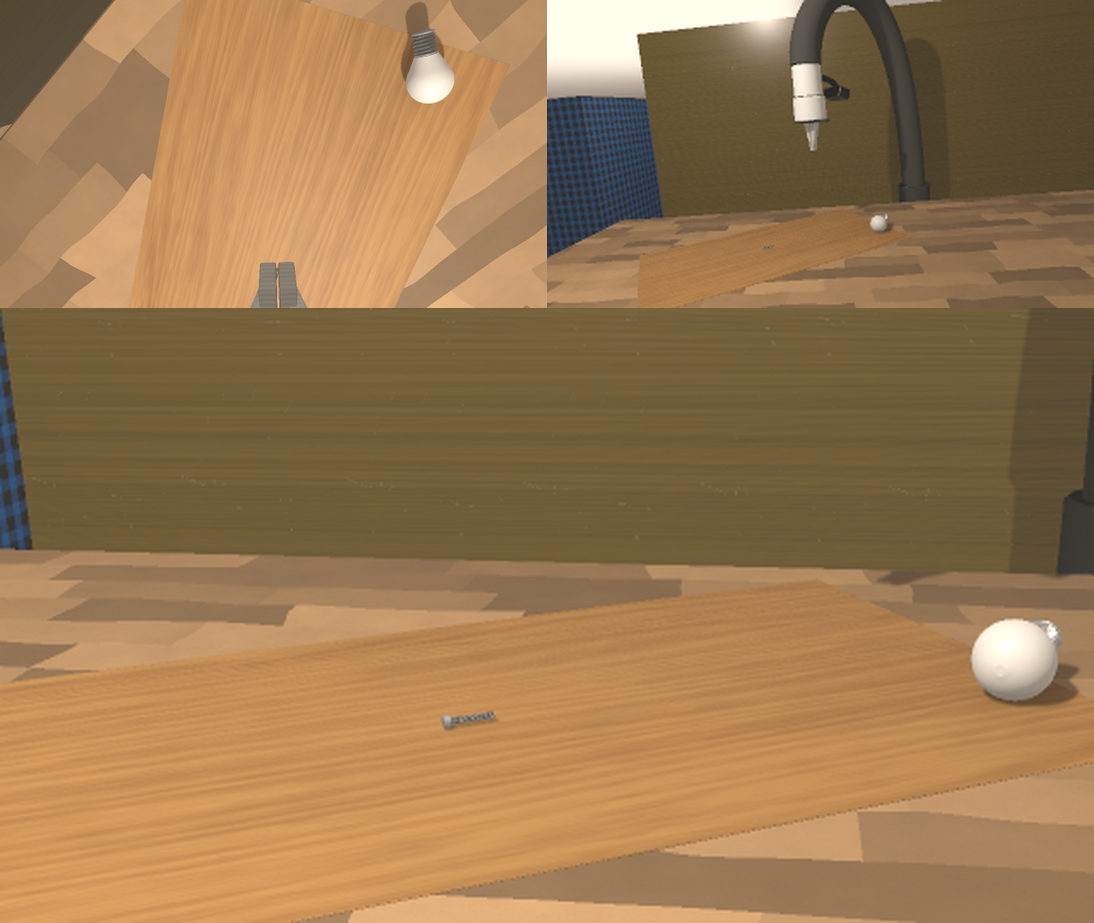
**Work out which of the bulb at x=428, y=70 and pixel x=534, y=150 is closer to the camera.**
The bulb at x=428, y=70.

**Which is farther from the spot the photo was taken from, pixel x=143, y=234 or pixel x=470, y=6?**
Pixel x=143, y=234, it's more distant.

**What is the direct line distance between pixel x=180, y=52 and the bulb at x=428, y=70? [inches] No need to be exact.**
Straight line: 8 in.

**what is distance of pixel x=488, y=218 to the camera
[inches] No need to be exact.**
12 in or so.

